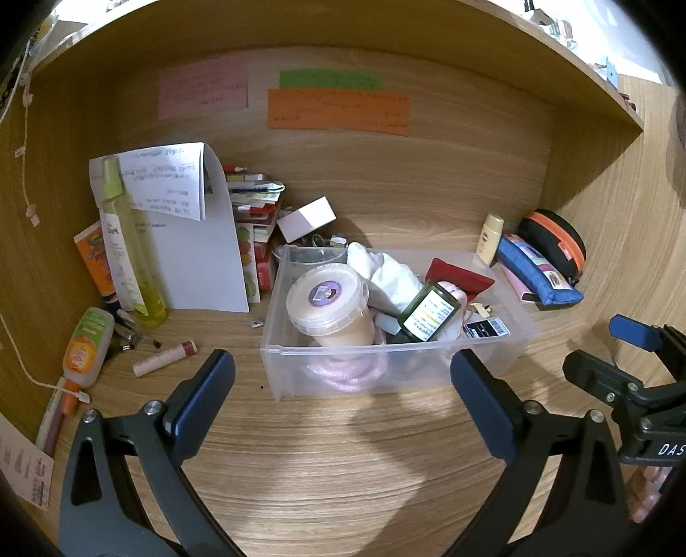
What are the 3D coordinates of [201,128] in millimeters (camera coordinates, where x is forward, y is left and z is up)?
(297, 205, 217)

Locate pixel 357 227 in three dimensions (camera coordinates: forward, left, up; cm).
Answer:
(42.2, -2.5, 8.2)

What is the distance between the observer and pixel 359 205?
0.402 meters

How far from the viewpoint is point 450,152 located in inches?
14.37

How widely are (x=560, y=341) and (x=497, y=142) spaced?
34.2 cm

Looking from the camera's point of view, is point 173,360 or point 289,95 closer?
point 173,360

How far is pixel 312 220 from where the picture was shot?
0.330 meters

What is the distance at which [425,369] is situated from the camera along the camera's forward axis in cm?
21.2

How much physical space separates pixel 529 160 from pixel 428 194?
0.768 ft

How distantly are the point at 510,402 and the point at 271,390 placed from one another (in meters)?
0.216

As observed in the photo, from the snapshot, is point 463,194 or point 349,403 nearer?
point 349,403

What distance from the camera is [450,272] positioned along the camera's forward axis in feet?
0.916

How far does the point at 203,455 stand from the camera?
0.529ft

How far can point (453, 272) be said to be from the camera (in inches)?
10.88

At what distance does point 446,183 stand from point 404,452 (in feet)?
1.282

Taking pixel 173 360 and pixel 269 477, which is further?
pixel 173 360

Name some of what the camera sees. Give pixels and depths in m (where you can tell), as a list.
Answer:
- orange tube (97, 259)
- tall yellow-green spray bottle (129, 244): 0.225 m
- dark green bottle (429, 315): 0.223 m
- clear plastic bin (275, 343)
- lidded tub (328, 300): 0.203 m
- lip balm stick (165, 358): 0.229 m

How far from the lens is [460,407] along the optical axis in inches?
8.54
